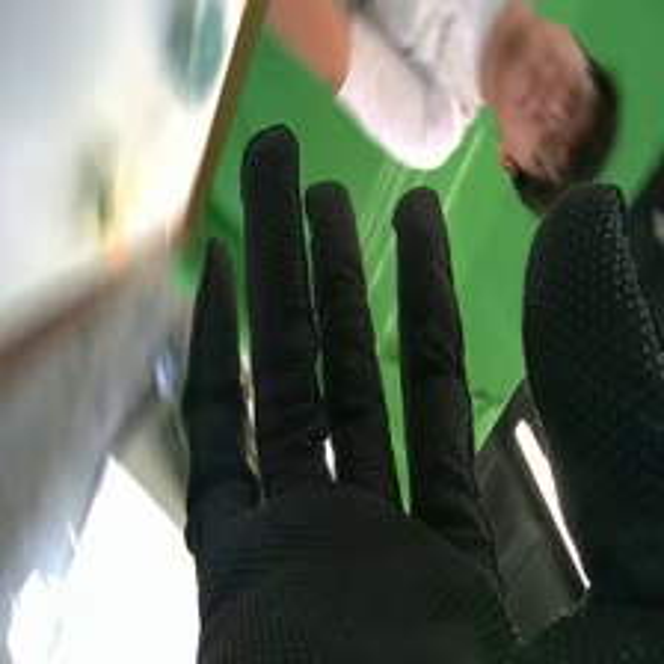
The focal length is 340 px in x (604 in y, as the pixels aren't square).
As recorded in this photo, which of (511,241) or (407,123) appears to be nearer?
(407,123)

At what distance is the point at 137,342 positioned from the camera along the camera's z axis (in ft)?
7.47

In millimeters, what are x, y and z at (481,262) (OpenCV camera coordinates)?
(570, -148, 1300)

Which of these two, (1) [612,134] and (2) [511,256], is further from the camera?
(2) [511,256]

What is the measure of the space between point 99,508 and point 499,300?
285.0 centimetres

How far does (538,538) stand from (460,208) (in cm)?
149.2

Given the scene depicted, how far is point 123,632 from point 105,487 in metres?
0.62

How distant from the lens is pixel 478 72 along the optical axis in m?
0.69

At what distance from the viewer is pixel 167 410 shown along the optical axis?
2.88 meters

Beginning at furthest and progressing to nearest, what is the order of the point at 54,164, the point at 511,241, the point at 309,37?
the point at 511,241 → the point at 309,37 → the point at 54,164

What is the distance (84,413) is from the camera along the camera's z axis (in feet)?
6.33

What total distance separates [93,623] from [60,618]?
8.50 inches

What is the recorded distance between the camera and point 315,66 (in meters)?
0.63

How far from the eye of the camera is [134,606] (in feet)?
8.24

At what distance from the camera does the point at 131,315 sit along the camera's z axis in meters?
2.07

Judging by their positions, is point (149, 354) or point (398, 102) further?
point (149, 354)

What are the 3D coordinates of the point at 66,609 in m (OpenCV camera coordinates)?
(-1.970, 1.153, 2.437)

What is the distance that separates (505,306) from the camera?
4.342 ft

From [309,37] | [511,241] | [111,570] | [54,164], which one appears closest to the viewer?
[54,164]

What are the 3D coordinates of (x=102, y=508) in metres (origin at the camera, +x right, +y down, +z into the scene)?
(-1.776, 0.766, 2.531)

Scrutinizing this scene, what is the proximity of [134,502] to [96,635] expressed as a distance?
57.9 centimetres

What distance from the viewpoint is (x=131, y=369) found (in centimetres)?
234.0

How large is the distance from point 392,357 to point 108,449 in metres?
2.22
